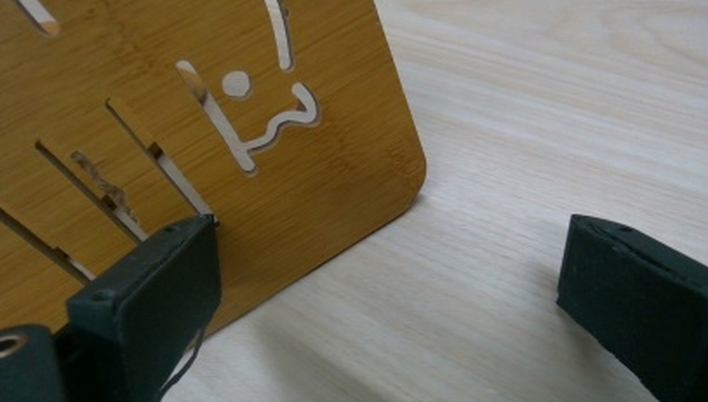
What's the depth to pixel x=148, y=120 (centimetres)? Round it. That's 7 cm.
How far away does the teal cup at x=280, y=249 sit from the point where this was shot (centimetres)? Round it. I don't see any teal cup in this image.
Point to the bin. I can't see the bin here.
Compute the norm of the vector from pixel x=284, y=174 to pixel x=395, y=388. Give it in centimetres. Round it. About 6 cm.
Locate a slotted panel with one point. x=247, y=100
